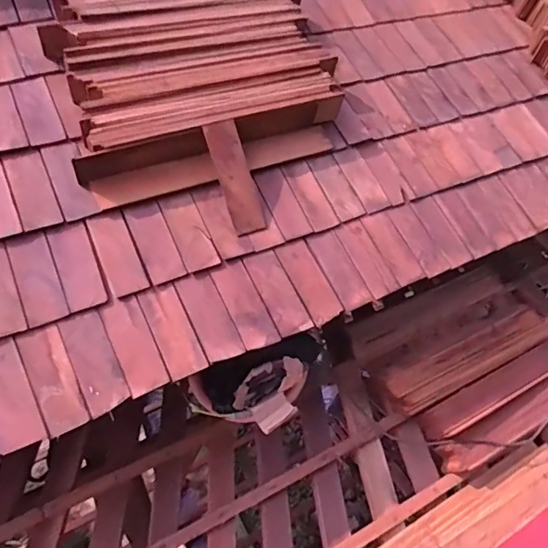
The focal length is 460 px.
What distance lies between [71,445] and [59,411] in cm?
34.6

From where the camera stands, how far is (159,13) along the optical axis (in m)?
1.118

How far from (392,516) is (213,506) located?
17.49 inches

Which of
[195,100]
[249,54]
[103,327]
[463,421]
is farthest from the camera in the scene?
[463,421]

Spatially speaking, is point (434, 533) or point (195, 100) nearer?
point (195, 100)

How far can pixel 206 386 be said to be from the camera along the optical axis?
3.343 feet

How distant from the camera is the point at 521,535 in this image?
1135mm

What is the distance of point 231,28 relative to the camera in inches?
44.50

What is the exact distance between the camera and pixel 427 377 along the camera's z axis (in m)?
1.274

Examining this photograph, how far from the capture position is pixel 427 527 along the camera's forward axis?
1.131 m

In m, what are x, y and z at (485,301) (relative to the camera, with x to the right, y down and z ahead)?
(0.671, 0.088, 1.463)

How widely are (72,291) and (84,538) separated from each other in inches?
23.63

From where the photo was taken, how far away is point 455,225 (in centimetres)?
114.2

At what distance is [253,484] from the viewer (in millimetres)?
1148

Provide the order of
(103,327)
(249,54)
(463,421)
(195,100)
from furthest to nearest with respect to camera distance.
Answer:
1. (463,421)
2. (249,54)
3. (195,100)
4. (103,327)

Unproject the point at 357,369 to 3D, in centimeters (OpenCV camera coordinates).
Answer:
(22.8, 26.1, 126.2)

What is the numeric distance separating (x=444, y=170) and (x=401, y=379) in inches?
22.50

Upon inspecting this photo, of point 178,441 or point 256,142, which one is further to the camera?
point 178,441

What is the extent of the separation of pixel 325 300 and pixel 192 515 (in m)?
0.630

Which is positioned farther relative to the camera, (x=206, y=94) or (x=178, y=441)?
(x=178, y=441)

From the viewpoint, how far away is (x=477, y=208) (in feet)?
3.854

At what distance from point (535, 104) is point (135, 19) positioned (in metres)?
1.130

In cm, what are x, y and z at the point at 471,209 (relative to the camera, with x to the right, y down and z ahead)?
(50.1, -16.3, 116.6)
